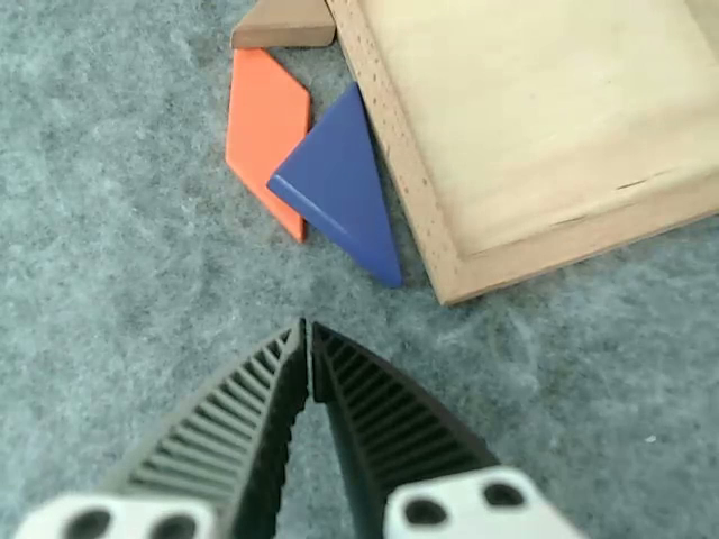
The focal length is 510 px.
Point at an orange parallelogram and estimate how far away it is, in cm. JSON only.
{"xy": [266, 128], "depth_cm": 14.9}
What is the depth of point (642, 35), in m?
0.14
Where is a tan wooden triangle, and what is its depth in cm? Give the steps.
Location: (287, 25)
Opposite edges: (237, 24), (335, 24)
Size in pixels = 335 - 237 = 98 px
Actual size ~ 2.9 cm
Distance from the camera = focal length * actual size / size in pixels = 510 * 2.9 / 98 = 15.1 cm
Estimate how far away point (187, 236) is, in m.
0.14
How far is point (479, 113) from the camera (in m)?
0.14
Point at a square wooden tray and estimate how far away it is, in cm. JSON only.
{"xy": [407, 168], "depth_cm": 13.8}
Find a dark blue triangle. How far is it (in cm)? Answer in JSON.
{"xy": [343, 185], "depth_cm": 13.7}
